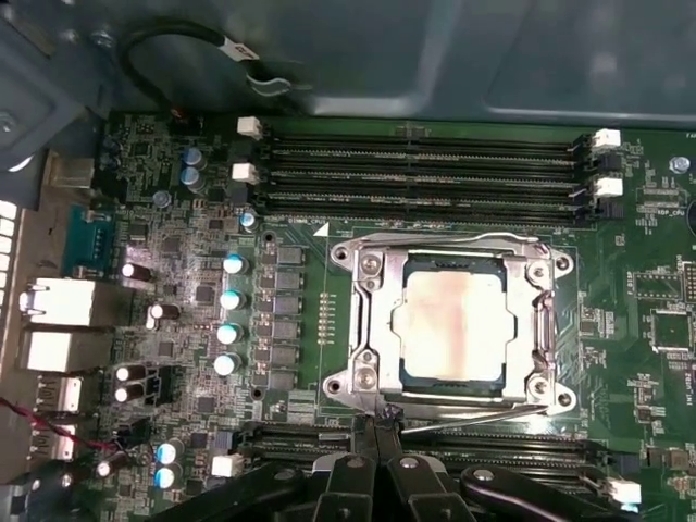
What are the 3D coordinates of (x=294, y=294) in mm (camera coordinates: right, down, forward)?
(-22, 12, 185)

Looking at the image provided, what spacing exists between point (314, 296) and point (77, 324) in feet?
0.299

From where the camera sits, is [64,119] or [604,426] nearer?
[64,119]

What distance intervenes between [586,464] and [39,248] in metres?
0.230

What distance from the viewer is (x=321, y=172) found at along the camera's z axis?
0.634 feet

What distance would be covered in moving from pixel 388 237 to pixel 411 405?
0.233 ft

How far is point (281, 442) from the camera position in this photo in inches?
6.90

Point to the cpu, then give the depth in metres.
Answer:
[452, 324], 0.175 metres

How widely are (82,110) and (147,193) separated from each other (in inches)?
2.00

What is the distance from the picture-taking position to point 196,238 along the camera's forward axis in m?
0.192

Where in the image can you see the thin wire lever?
(480, 419)

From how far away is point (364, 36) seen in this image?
149mm

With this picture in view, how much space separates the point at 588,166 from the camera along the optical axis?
17.7 centimetres

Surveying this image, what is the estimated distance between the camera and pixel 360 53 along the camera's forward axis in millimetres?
158

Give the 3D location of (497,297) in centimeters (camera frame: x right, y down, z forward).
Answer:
(6.2, 1.2, 17.6)

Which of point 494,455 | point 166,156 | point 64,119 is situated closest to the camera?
point 64,119

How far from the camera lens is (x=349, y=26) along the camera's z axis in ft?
0.473

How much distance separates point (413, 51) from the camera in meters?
0.155

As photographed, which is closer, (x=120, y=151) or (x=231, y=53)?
(x=231, y=53)
